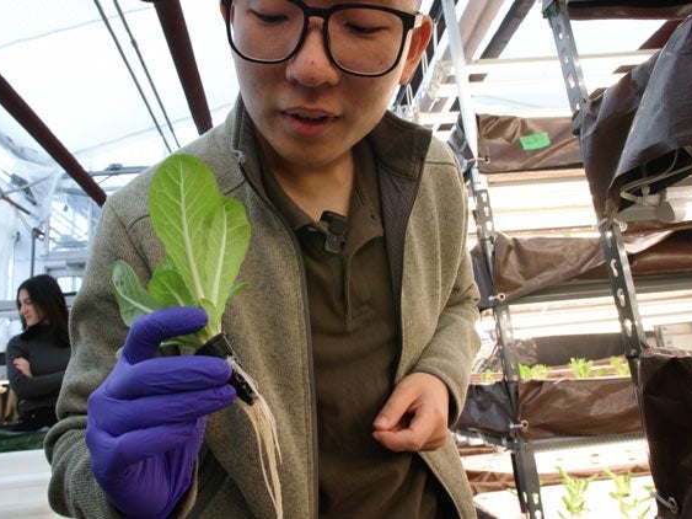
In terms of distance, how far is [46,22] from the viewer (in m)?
3.17

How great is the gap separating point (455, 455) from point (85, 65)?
3.93 meters

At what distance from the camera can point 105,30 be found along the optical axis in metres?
3.37

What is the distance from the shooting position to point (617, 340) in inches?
205

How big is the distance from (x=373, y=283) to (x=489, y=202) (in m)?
1.82

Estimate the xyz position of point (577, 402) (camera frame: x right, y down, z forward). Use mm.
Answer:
(1018, 634, 2249)

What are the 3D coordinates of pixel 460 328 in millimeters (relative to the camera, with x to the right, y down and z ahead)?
(231, 142, 1020)

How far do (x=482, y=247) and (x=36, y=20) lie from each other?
319cm

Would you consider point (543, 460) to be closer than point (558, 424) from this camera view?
No

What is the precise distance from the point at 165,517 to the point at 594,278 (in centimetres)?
226

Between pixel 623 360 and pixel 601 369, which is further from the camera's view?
pixel 623 360

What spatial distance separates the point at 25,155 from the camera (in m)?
4.68

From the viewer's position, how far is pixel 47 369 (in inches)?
107

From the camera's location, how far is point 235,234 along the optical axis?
69 centimetres

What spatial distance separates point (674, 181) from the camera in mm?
1340

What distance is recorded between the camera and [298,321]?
2.59 feet

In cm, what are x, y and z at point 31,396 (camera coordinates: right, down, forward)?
(-175, 76, 261)

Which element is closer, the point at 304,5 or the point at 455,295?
the point at 304,5

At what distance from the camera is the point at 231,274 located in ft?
2.24

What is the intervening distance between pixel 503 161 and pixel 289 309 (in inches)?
78.8

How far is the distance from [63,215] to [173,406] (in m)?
6.11

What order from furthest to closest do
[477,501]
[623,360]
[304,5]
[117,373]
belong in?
[623,360] → [477,501] → [304,5] → [117,373]

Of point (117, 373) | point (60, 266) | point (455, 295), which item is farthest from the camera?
point (60, 266)
